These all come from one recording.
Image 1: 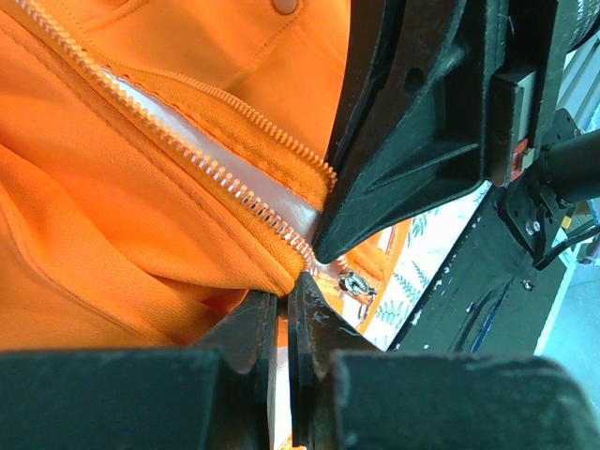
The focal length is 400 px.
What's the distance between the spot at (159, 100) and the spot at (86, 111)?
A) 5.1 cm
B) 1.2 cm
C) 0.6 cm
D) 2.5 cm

D)

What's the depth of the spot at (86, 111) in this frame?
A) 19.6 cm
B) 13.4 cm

B)

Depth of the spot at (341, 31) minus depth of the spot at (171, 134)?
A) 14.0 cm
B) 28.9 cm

A)

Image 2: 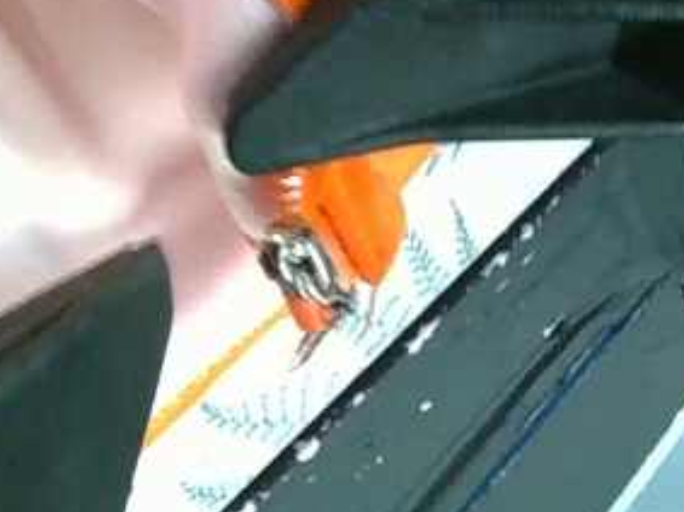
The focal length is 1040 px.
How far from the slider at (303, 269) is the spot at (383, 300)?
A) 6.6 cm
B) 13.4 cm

B)

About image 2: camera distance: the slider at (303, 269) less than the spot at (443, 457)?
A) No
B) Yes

B)

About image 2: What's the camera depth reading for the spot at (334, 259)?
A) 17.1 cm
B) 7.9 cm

A)

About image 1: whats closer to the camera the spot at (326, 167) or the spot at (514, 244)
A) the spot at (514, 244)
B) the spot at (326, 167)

B)

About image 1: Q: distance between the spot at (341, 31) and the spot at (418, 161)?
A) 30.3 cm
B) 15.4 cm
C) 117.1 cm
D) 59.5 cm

B)

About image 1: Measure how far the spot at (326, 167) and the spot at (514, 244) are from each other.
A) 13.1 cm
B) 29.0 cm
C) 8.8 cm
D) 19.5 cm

B)

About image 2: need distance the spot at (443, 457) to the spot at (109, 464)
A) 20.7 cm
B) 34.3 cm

A)

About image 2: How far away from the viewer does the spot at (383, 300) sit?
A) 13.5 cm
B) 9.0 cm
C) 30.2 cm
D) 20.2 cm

C)

